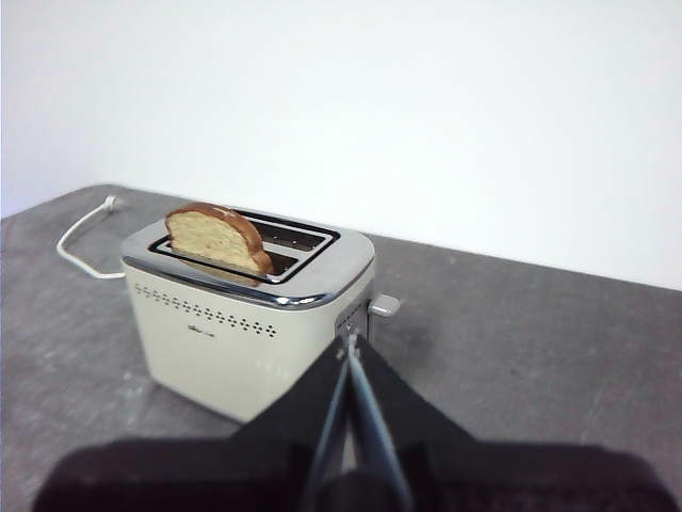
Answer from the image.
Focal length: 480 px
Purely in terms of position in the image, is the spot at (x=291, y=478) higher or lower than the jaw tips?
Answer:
lower
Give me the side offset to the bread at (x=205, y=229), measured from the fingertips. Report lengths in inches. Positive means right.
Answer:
-5.2
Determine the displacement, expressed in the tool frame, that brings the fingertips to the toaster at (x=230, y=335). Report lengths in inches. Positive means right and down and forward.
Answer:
(-4.2, 6.1, 10.8)
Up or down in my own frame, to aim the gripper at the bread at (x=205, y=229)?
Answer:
down
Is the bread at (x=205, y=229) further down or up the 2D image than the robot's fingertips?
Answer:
up
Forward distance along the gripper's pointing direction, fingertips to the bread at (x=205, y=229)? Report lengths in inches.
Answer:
12.3
